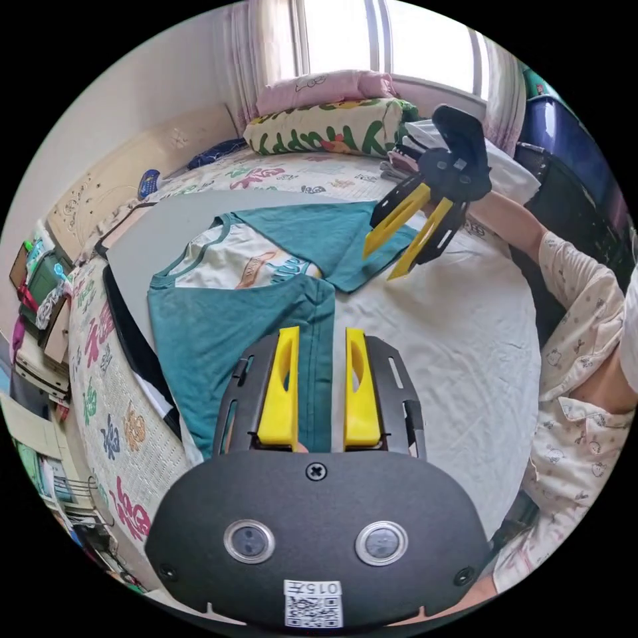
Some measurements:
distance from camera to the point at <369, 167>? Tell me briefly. Somewhere near 69.7 cm.
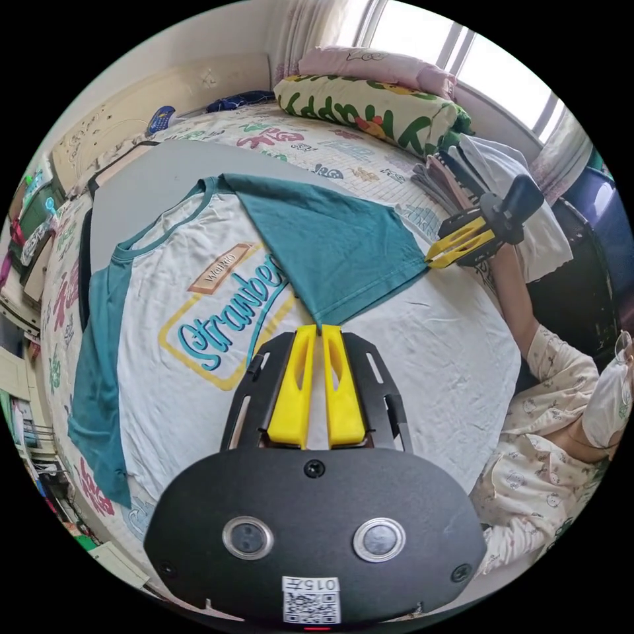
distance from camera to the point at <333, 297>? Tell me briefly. Somewhere near 27.0 cm.
